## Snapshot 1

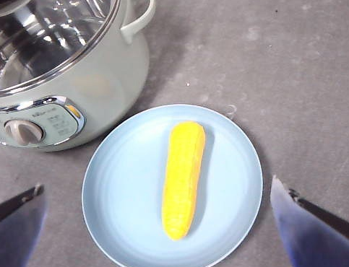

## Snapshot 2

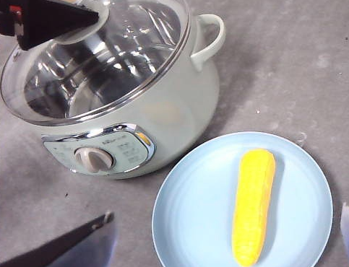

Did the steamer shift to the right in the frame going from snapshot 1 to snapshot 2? yes
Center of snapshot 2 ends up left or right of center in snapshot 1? left
